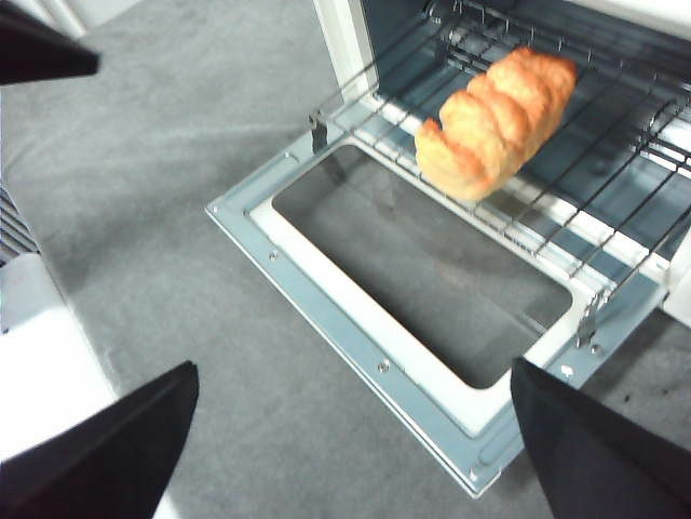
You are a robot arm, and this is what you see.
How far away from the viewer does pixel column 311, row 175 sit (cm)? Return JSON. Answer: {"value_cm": 44.8}
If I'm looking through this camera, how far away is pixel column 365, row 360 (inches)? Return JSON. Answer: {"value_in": 11.8}
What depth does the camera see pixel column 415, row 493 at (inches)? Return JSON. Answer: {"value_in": 11.4}
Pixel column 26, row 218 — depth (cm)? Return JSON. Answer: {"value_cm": 49.9}
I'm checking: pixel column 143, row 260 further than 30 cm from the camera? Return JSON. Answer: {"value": true}
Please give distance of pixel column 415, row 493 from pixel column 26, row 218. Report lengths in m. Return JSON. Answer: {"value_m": 0.462}
